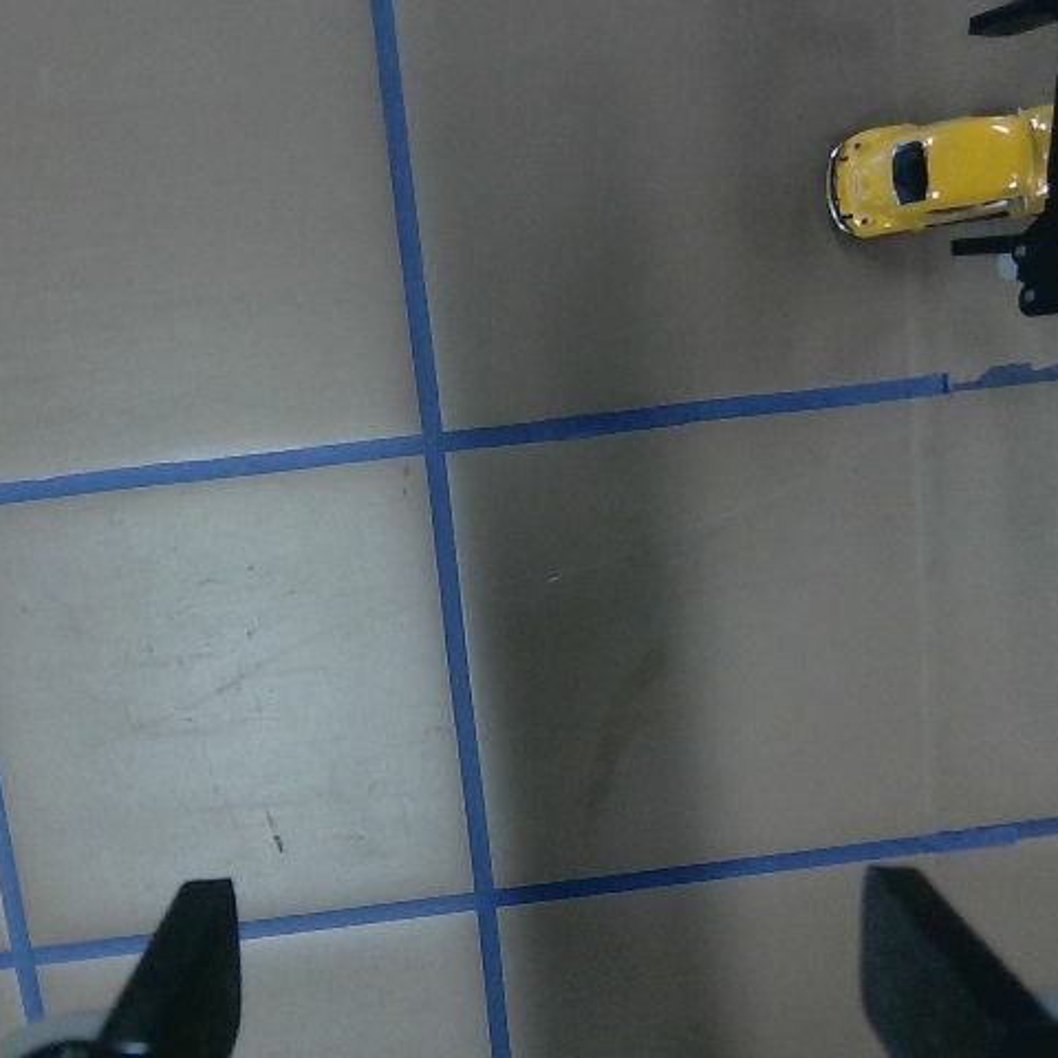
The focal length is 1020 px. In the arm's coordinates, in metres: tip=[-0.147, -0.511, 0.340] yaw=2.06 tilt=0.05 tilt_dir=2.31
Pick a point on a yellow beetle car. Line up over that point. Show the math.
Yellow beetle car: pixel (900, 177)
Where the gripper would land: (461, 577)
Gap right in the picture ≈ 0.199 m
Gap up in the picture ≈ 0.181 m
Picture right, in the arm's axes = (cos(yaw), sin(yaw)) = (cos(2.06), sin(2.06)) = (-0.470, 0.883)
Picture up, in the arm's axes = (-sin(yaw), cos(yaw)) = (-0.883, -0.470)
Move = gap right * picture right + gap up * picture up = 0.199 * (-0.470, 0.883) + 0.181 * (-0.883, -0.470) = (-0.253, 0.091) m
Target = tip + move = (-0.147, -0.511) + (-0.253, 0.091) = (-0.400, -0.420) m
Length of the move = sqrt((-0.253)^2 + 0.091^2) = 0.269 m
Already lined up (within 0.02 m)? 0.269 >= 0.02, so no
